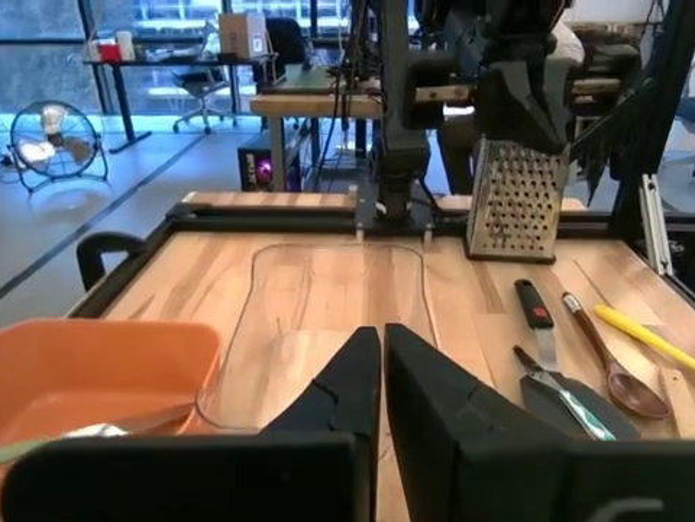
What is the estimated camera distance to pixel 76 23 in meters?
4.479

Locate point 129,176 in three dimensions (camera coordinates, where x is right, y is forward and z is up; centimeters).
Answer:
(-176.0, 375.4, 68.4)

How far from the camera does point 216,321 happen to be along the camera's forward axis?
0.551m

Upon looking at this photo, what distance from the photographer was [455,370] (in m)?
0.080

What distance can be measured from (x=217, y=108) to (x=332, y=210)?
432.9 centimetres

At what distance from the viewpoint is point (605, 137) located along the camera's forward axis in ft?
2.182

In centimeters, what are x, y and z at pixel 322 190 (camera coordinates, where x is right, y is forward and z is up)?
(-15.4, 283.3, 42.3)

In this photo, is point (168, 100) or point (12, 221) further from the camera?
point (168, 100)

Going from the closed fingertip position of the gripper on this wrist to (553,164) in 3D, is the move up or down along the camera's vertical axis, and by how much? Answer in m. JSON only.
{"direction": "up", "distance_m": 0.148}

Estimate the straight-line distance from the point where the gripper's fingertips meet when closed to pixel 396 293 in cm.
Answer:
50.0

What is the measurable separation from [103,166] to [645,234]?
4091mm

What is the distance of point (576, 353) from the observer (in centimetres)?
49.8

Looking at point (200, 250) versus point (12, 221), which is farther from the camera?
point (12, 221)

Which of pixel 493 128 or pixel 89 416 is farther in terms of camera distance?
pixel 89 416

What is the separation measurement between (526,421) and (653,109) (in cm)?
73.8

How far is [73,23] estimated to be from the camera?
4474mm

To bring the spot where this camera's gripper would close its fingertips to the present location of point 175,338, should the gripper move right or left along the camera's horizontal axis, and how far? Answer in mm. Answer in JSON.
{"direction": "left", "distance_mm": 162}

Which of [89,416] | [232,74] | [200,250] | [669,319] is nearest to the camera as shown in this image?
[89,416]

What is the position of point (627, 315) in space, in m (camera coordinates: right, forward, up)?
(0.335, 0.561, -0.065)

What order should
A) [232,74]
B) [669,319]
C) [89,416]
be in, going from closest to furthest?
[89,416], [669,319], [232,74]

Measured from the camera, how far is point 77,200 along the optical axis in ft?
10.851

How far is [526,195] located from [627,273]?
179 mm

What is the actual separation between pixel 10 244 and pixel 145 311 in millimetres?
2768

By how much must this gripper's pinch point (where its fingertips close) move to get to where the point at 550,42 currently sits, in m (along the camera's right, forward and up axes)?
(0.149, 0.256, 0.190)

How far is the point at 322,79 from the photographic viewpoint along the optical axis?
2.203m

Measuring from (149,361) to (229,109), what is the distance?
4677 millimetres

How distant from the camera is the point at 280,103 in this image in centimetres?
190.2
